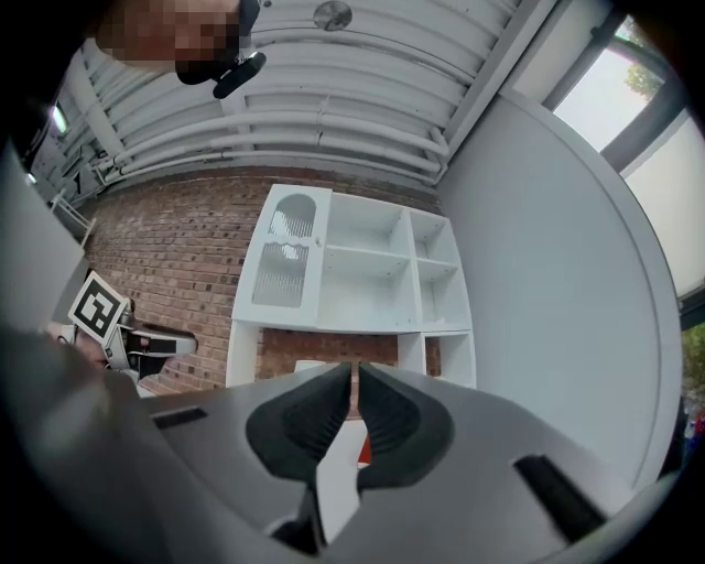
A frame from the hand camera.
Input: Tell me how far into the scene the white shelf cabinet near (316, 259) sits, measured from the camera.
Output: Around 622 mm
